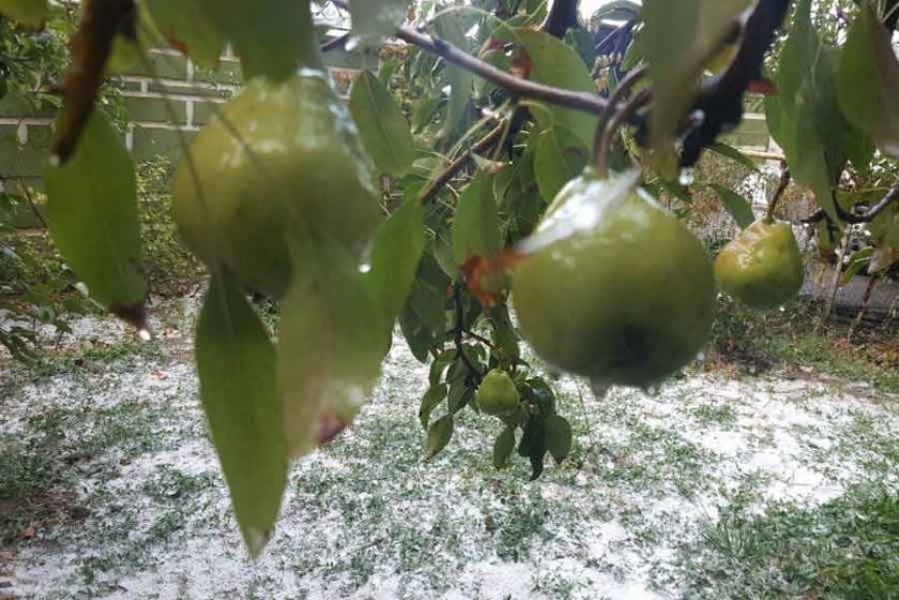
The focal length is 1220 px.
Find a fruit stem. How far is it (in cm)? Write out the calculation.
Location: (778, 191)
Opposite edges: (767, 222), (786, 161)
Apparent size = sqrt((786 - 767)^2 + (222 - 161)^2) = 64 px
Real size: about 3.7 cm
Depth = focal length * real size / apparent size = 1220 * 3.7 / 64 = 70.5 cm
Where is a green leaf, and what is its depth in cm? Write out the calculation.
Location: (243, 407)
Opposite edges: (219, 276), (264, 544)
Apparent size = sqrt((264 - 219)^2 + (544 - 276)^2) = 272 px
Real size: about 10.2 cm
Depth = focal length * real size / apparent size = 1220 * 10.2 / 272 = 45.8 cm
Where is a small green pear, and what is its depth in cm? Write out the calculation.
Location: (762, 266)
Opposite edges: (730, 295), (793, 235)
Apparent size = sqrt((793 - 730)^2 + (295 - 235)^2) = 87 px
Real size: about 5.0 cm
Depth = focal length * real size / apparent size = 1220 * 5.0 / 87 = 70.1 cm
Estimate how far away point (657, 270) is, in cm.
45.1
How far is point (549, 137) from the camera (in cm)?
63.4
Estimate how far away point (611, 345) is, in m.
0.457
